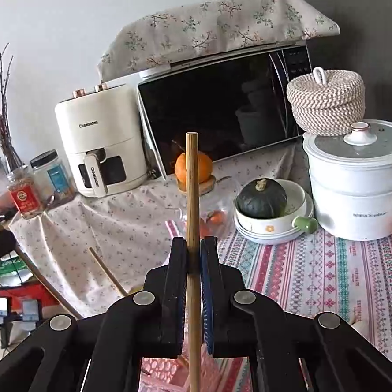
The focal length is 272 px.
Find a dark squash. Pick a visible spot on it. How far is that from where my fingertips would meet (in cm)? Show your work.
Where the fingertips would meet: at (197, 250), depth ≈ 12.9 cm
Dark squash: at (261, 205), depth ≈ 50.8 cm
Forward = object depth − fingertip depth = 50.8 − 12.9 = 37.9 cm
Right of the fingertips ≈ 12.5 cm
Down from the fingertips ≈ 2.1 cm
Distance = √(forward² + right² + down²) = √(37.9² + 12.5² + 2.1²) = 40.0 cm
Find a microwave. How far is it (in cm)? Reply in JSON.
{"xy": [223, 104], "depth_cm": 63.7}
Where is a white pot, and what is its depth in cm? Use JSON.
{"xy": [358, 183], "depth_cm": 38.3}
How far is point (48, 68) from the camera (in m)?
0.81
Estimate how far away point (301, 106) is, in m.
0.47
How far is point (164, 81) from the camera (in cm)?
59.0
